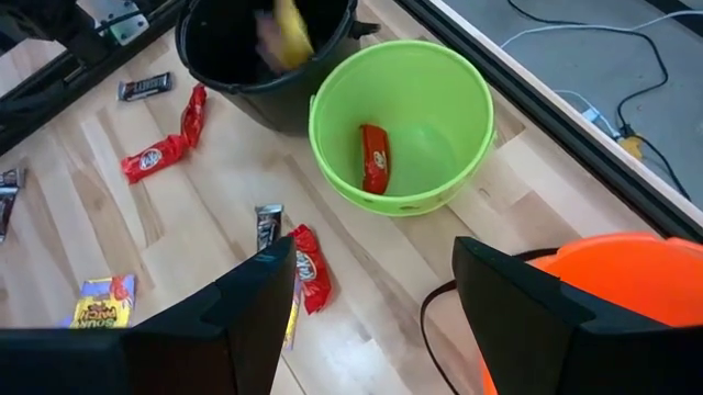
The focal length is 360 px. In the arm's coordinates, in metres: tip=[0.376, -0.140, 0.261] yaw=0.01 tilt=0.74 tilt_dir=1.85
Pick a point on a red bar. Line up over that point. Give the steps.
Red bar: at (374, 156)
Going straight down, the gripper lands at: (424, 305)
Error right in the picture ≈ -0.041 m
Error up in the picture ≈ 0.151 m
Picture right, in the arm's axes = (cos(yaw), sin(yaw)) = (cos(0.01), sin(0.01)) = (1.000, 0.010)
Picture up, in the arm's axes = (-sin(yaw), cos(yaw)) = (-0.010, 1.000)
Move = error right * picture right + error up * picture up = -0.041 * (1.000, 0.010) + 0.151 * (-0.010, 1.000) = (-0.043, 0.151) m
New position = tip + move = (0.376, -0.140) + (-0.043, 0.151) = (0.333, 0.011) m
Distance to move = sqrt((-0.043)^2 + 0.151^2) = 0.157 m
Lined up before the move (within 0.02 m)? 0.157 >= 0.02, so no
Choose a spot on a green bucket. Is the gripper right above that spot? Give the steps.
Green bucket: at (401, 132)
Going straight down, the gripper lands at: (424, 305)
Error right in the picture ≈ -0.013 m
Error up in the picture ≈ 0.188 m
Picture right, in the arm's axes = (cos(yaw), sin(yaw)) = (cos(0.01), sin(0.01)) = (1.000, 0.010)
Picture up, in the arm's axes = (-sin(yaw), cos(yaw)) = (-0.010, 1.000)
Move = error right * picture right + error up * picture up = -0.013 * (1.000, 0.010) + 0.188 * (-0.010, 1.000) = (-0.015, 0.188) m
New position = tip + move = (0.376, -0.140) + (-0.015, 0.188) = (0.361, 0.048) m
Distance to move = sqrt((-0.015)^2 + 0.188^2) = 0.189 m
Lined up (within 0.02 m)? 0.189 >= 0.02, so no
